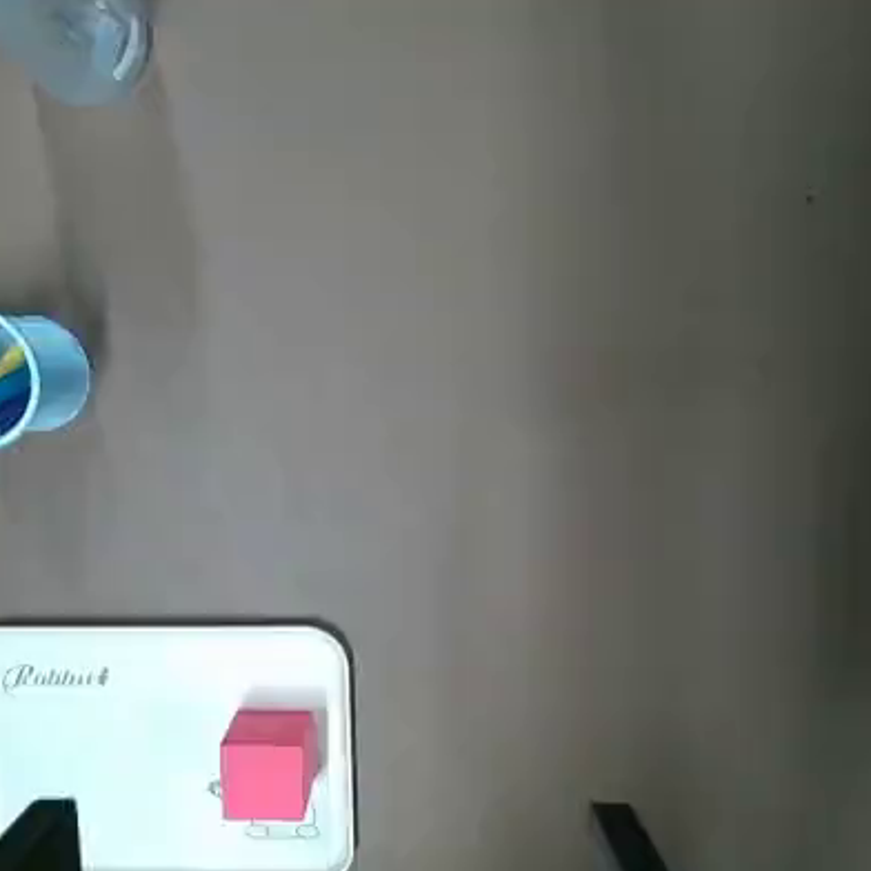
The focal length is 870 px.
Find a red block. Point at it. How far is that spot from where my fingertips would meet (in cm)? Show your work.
Where the fingertips would meet: pixel (338, 816), depth ≈ 15.6 cm
Red block: pixel (269, 747), depth ≈ 61.5 cm
Forward = object depth - fingertip depth = 61.5 - 15.6 = 45.9 cm
Right of the fingertips ≈ -7.3 cm
Down from the fingertips ≈ 10.0 cm
Straight-line distance = √(forward² + right² + down²) = √(45.9² + (-7.3)² + 10.0²) = 47.5 cm
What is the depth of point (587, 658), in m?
0.657
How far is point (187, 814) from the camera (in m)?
0.697
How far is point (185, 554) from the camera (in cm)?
65.2
